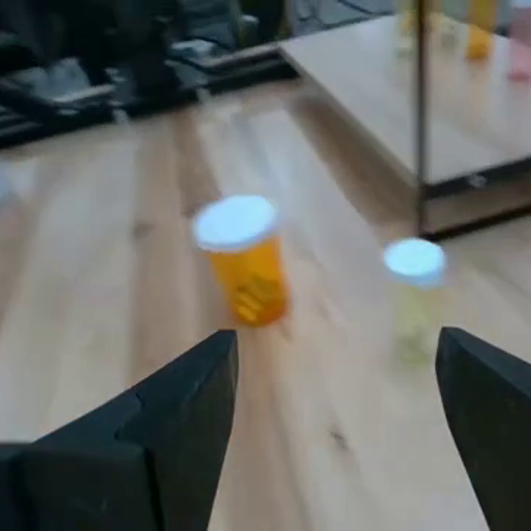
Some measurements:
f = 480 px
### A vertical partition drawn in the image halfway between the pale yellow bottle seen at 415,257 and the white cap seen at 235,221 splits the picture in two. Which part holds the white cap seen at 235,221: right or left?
Left.

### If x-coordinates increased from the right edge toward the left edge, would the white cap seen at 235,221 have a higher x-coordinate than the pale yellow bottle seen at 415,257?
Yes.

